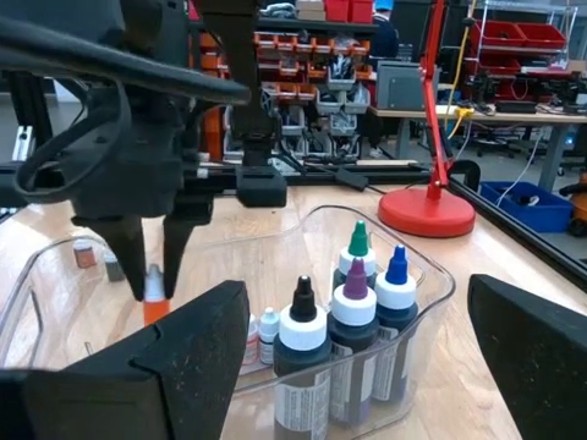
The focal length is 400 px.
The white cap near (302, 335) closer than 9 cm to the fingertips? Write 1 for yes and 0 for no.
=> 0
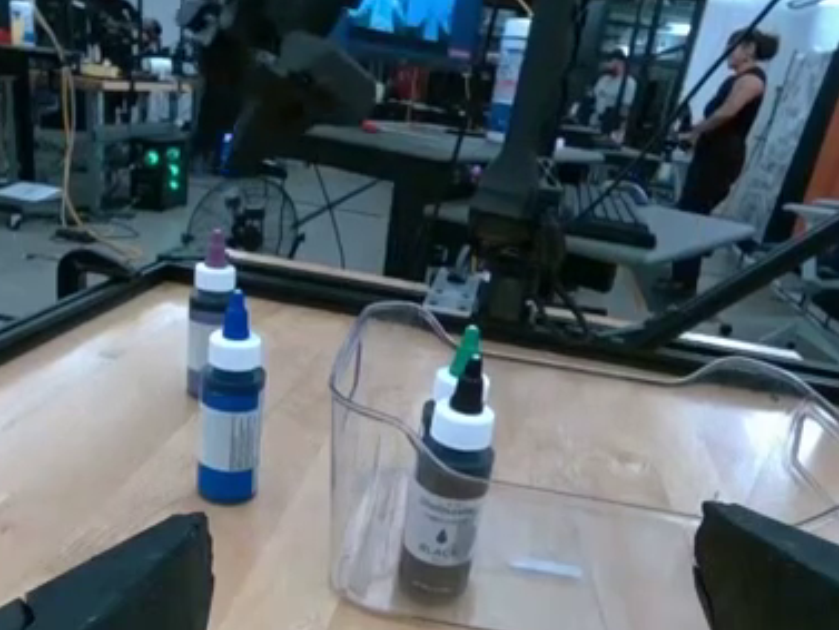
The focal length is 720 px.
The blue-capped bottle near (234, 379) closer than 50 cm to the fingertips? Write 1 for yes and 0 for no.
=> 1
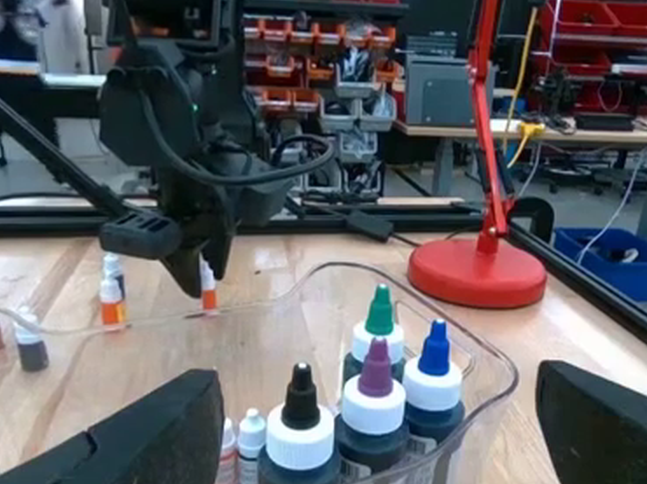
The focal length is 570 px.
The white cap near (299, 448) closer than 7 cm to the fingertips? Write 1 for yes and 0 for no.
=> 0
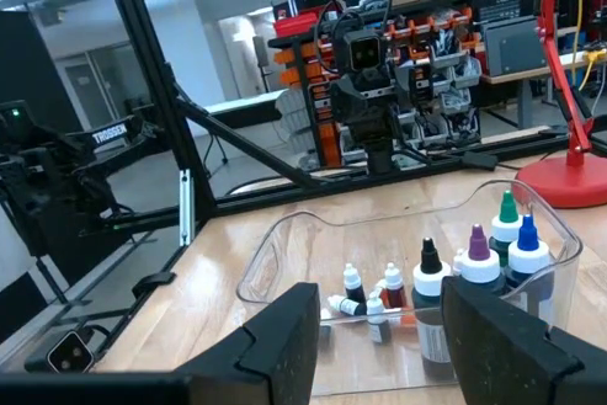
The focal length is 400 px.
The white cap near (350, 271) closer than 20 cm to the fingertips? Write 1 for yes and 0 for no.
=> 0
